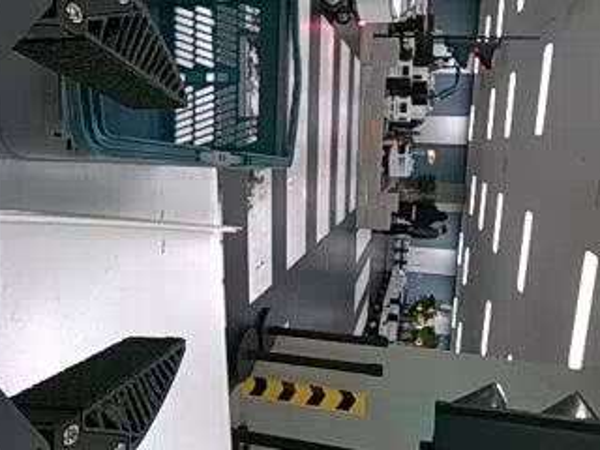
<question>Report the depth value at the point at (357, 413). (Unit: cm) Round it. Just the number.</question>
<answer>242</answer>
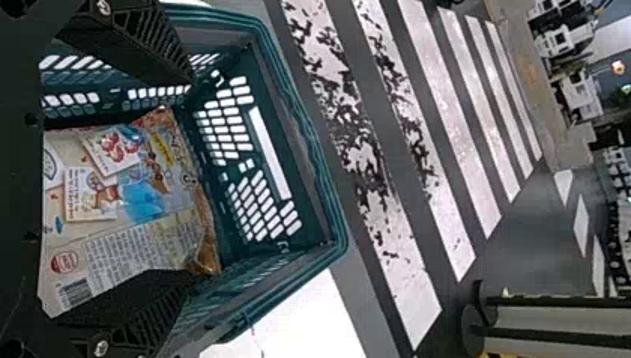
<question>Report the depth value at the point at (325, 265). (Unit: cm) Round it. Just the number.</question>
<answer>24</answer>
